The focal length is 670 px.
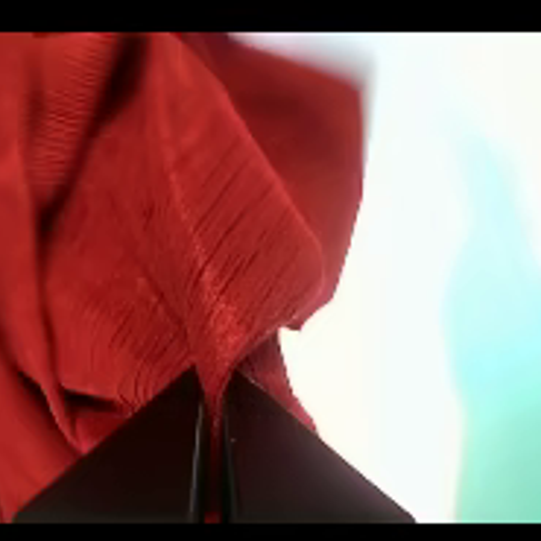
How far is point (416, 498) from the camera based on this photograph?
336 millimetres

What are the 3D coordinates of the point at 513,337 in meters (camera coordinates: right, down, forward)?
(0.117, 0.033, 0.336)

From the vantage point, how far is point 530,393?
1.078 feet

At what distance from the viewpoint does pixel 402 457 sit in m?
0.342

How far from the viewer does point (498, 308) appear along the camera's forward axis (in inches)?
13.43

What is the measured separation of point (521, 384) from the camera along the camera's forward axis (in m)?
0.331

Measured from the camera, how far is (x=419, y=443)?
1.120 feet

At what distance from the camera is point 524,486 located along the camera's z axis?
1.051 ft

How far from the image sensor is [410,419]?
0.344 m

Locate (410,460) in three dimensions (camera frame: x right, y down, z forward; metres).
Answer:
(0.071, 0.096, 0.341)

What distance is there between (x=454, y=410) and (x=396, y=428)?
0.098ft

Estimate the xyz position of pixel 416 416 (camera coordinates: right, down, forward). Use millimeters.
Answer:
(74, 74, 344)

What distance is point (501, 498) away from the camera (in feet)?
1.059
